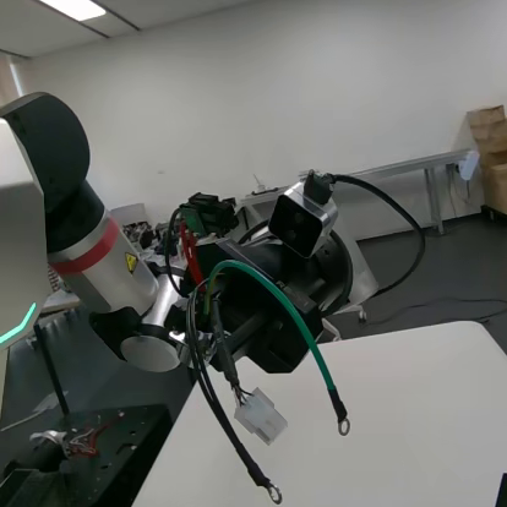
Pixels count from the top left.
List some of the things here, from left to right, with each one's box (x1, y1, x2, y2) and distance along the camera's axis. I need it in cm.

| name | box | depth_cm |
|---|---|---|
| long grey table | [239, 149, 470, 235] | 473.8 |
| cardboard box | [467, 105, 506, 142] | 454.9 |

